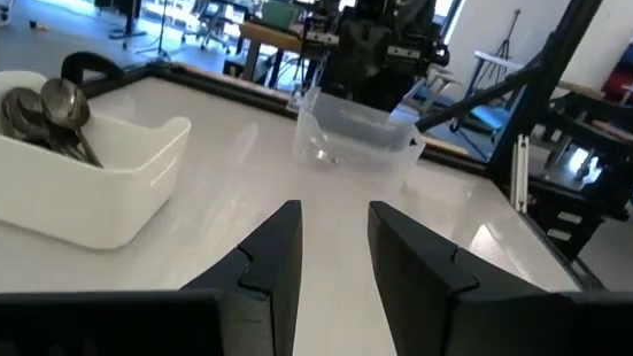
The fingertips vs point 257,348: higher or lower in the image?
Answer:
higher
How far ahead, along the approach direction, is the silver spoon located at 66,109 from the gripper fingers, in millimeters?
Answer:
276mm
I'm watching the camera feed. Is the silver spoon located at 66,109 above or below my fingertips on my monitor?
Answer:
above
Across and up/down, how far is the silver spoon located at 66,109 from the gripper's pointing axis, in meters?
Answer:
0.254m to the left and 0.033m down
